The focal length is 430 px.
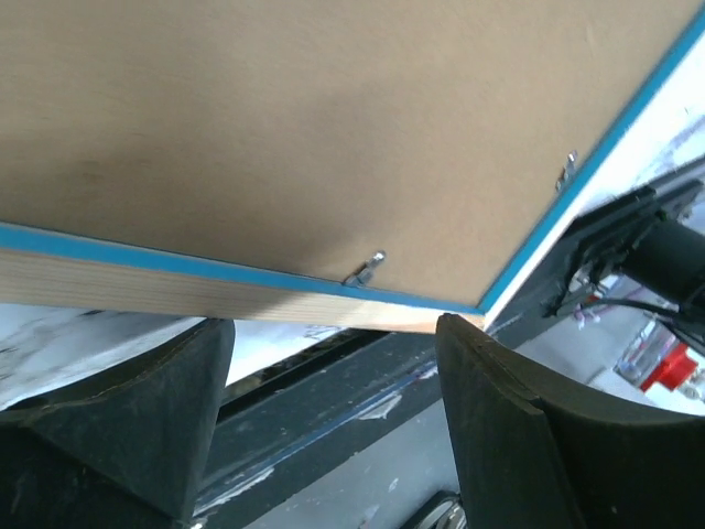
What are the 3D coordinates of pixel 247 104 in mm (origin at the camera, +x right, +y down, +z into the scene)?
(-28, -43, 113)

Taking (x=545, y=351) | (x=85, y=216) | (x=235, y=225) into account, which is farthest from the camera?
(x=545, y=351)

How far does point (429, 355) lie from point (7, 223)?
24.6 centimetres

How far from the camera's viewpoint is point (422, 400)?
333 millimetres

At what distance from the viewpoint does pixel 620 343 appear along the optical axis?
68.6cm

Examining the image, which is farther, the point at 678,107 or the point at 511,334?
the point at 511,334

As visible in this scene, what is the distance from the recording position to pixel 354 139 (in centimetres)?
14.0

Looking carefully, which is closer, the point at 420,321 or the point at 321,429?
the point at 420,321

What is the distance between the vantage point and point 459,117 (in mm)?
161

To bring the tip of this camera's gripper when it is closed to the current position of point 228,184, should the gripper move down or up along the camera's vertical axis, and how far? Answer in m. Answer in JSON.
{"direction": "up", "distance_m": 0.043}

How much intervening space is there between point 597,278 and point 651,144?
121mm

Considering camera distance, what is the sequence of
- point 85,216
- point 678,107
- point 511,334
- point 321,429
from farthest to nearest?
point 511,334 → point 678,107 → point 321,429 → point 85,216

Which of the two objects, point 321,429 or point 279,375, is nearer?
point 279,375

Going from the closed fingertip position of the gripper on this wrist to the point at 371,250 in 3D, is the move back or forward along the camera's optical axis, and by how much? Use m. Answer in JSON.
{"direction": "forward", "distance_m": 0.030}

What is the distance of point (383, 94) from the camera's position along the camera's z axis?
0.135m

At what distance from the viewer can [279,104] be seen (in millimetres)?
118

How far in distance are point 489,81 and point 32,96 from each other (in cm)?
14.1

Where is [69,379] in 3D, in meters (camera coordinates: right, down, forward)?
(-0.092, 0.035, 0.138)

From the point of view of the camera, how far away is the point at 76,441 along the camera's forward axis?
0.065 m

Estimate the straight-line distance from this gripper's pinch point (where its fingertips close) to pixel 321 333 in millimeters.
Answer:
58

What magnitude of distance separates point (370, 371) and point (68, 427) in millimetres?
205

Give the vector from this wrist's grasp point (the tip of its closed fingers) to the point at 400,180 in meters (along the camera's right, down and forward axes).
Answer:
(0.023, -0.053, 0.014)

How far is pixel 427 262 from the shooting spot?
20.9 cm

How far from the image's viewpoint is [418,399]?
1.072 ft

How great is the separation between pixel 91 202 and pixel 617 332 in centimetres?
69.6

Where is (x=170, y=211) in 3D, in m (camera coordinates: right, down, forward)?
(-0.051, -0.016, 0.118)

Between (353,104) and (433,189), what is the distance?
0.059 meters
